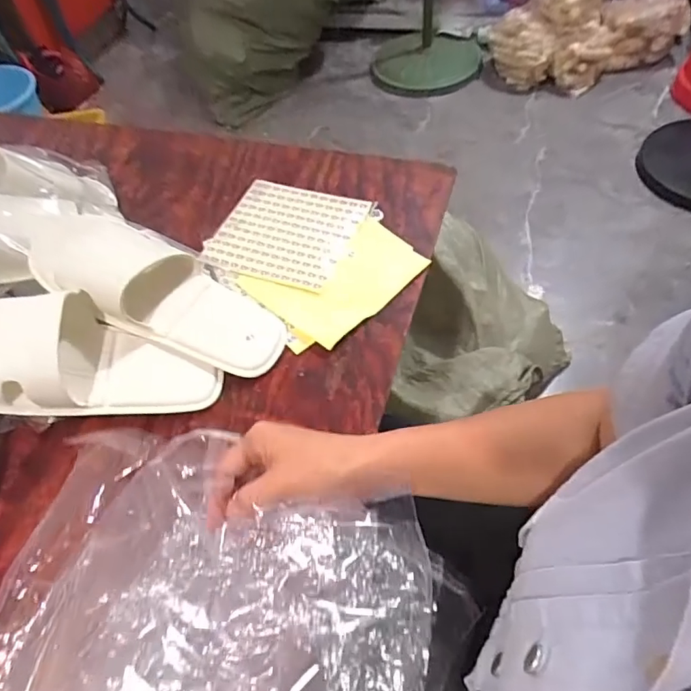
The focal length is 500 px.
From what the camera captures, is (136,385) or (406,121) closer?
(136,385)

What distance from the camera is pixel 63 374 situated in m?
0.47

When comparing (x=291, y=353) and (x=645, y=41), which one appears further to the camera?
(x=645, y=41)

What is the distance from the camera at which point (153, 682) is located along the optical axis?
0.36 m

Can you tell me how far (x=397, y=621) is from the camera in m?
0.38

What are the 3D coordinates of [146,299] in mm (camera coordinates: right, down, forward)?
(-207, -48, 519)

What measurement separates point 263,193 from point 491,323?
1.939 ft

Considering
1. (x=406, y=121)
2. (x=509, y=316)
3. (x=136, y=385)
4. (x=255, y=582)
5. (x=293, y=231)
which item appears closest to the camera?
(x=255, y=582)

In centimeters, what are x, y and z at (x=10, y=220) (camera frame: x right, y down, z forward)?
(-35.8, -13.3, 53.3)

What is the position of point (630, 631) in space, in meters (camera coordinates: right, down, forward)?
(0.120, 0.121, 0.213)

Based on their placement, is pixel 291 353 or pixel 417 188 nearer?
pixel 291 353

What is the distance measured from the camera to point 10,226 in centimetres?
52.9

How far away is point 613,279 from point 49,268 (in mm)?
1476

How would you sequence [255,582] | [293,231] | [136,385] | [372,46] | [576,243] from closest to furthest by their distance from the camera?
[255,582], [136,385], [293,231], [576,243], [372,46]

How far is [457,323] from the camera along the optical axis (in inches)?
41.71

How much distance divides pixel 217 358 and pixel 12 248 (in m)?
0.24

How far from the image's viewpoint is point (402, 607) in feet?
1.26

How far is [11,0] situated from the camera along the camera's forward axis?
2010mm

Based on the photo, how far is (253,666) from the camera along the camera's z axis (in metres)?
0.37

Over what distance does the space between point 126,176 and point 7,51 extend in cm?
195.9

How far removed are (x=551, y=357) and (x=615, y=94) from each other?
4.391ft

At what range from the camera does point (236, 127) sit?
84.70 inches

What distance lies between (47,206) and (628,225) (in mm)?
1584
